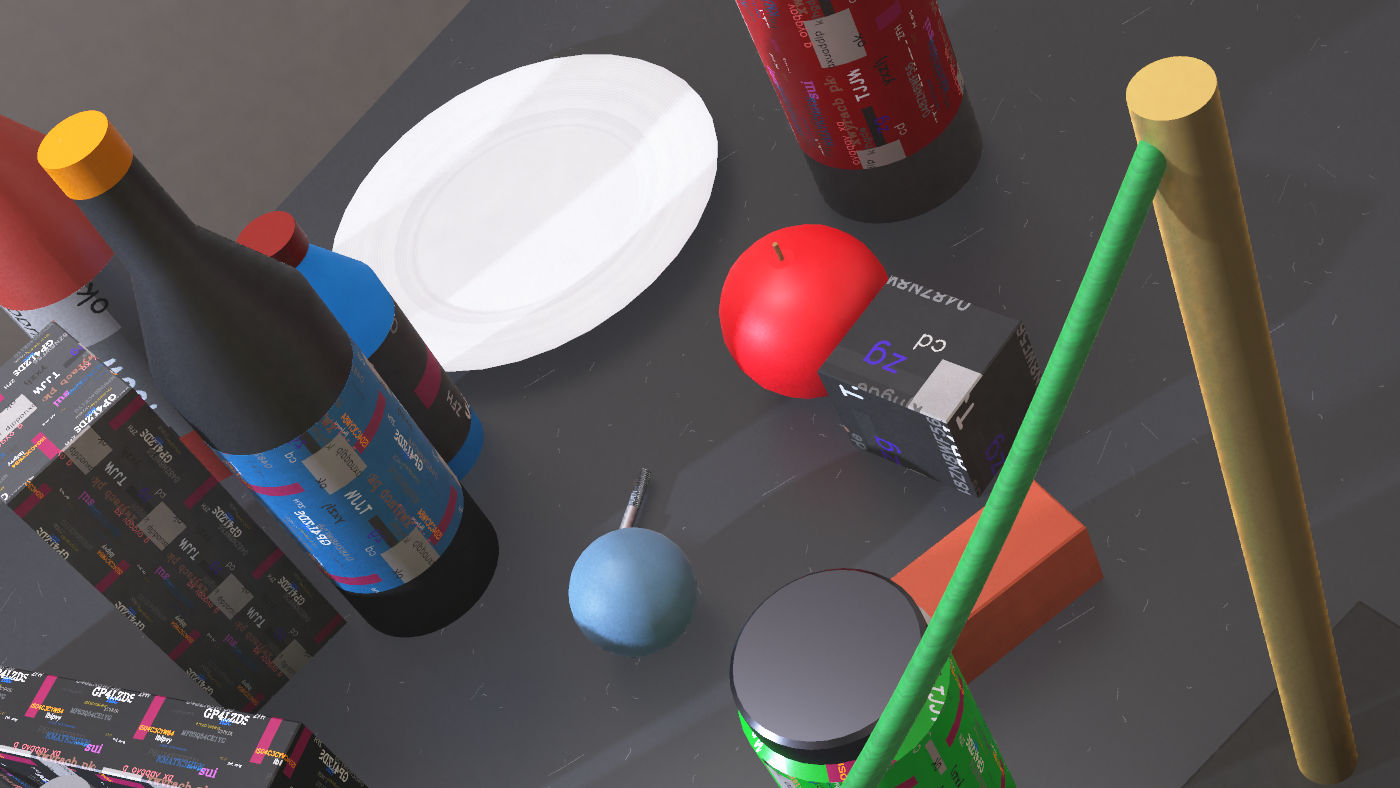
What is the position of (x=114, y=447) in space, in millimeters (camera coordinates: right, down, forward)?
(-244, 22, 817)

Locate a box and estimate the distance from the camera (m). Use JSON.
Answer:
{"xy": [152, 525], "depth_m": 0.847}

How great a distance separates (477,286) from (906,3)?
0.29 m

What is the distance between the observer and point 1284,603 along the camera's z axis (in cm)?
62.3

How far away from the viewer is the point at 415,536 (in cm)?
88.3

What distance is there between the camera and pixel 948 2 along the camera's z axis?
107.3cm

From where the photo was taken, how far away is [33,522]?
2.643ft

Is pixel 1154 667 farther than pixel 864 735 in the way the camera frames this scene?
Yes

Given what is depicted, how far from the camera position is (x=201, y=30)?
1.43m

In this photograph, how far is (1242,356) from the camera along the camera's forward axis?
530 mm

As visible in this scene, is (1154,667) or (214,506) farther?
(214,506)

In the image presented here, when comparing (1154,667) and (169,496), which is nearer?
(1154,667)

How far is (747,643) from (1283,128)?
417 mm

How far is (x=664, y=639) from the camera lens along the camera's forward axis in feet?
2.78

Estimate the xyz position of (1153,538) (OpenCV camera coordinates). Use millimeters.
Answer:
(190, 60, 821)

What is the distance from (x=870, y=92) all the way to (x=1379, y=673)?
1.161 feet

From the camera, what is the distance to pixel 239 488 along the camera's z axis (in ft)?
3.39

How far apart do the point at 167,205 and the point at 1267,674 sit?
1.526 feet

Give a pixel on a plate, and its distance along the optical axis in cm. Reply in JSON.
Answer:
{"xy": [534, 205], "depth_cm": 108.3}
